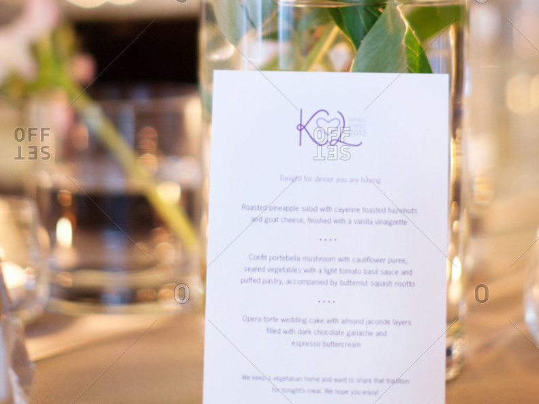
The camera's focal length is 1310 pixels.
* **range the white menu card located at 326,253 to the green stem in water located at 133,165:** 8 in
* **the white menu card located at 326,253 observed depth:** 25 in
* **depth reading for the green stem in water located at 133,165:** 31 in
